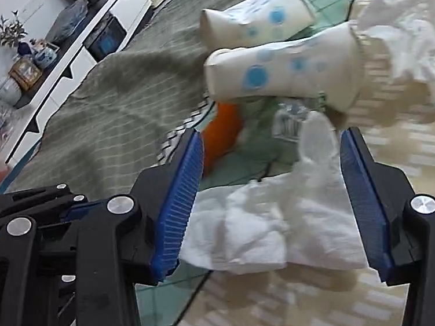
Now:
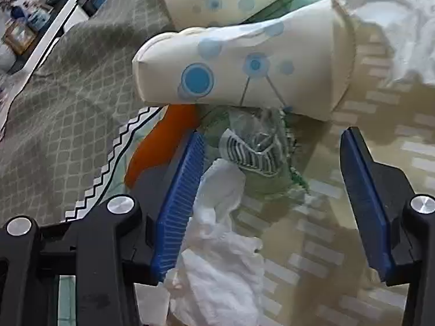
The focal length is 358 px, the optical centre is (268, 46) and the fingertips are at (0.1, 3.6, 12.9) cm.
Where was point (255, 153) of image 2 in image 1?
[299, 126]
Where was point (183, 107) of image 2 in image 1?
[229, 107]
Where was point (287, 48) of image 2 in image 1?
[320, 54]
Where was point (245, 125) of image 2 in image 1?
[291, 108]
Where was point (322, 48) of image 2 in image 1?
[344, 54]
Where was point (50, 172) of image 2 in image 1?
[99, 174]
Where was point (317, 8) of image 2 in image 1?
[338, 28]
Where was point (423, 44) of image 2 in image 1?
[413, 53]
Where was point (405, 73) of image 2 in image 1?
[401, 72]
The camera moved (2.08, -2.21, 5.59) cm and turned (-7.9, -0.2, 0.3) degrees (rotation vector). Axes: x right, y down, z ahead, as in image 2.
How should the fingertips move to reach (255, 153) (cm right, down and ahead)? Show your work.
In image 1: (299, 126)
Lens distortion: small
Without the rotation = (299, 126) rotated by (7.9, 0.2, -0.3) degrees = (300, 75)
Parallax in y = 75 - 153 = -78 px
Pixels from centre = 75 - 46 = 29 px
Depth = (focal length * move down - pixels from centre * move ahead) / parallax = (358 * (-2.21) - 29 * 5.59) / (-78) = (-791.18 - 162.11) / (-78) = -953.29 / (-78) = 12.2 cm
Right of the camera = (x - centre x) * depth / focal length = (255 - 268) * 12.2 / 358 = -0.4 cm
Down from the camera = (y - centre y) * depth / focal length = (153 - 46) * 12.2 / 358 = 3.6 cm
From the fingertips = (right, down, depth) - fingertips = (-0.4, 3.6, 12.2) - (0.1, 3.6, 12.9) = (-0.5, 0.0, -0.7) cm
Between the fingers? yes
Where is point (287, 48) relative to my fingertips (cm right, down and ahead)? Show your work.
In image 1: (320, 54)
Lens distortion: small
Without the rotation = (320, 54) rotated by (7.9, 0.2, -0.3) degrees = (322, 4)
Parallax in y = 4 - 48 = -44 px
Pixels from centre = 4 - 46 = -42 px
Depth = (focal length * move down - pixels from centre * move ahead) / parallax = (358 * (-2.21) - (-42) * 5.59) / (-44) = (-791.18 - (-234.78)) / (-44) = -556.4 / (-44) = 12.6 cm
Right of the camera = (x - centre x) * depth / focal length = (287 - 268) * 12.6 / 358 = 0.7 cm
Down from the camera = (y - centre y) * depth / focal length = (48 - 46) * 12.6 / 358 = 0.1 cm
From the fingertips = (right, down, depth) - fingertips = (0.7, 0.1, 12.6) - (0.1, 3.6, 12.9) = (0.6, -3.5, -0.3) cm
Between the fingers? no
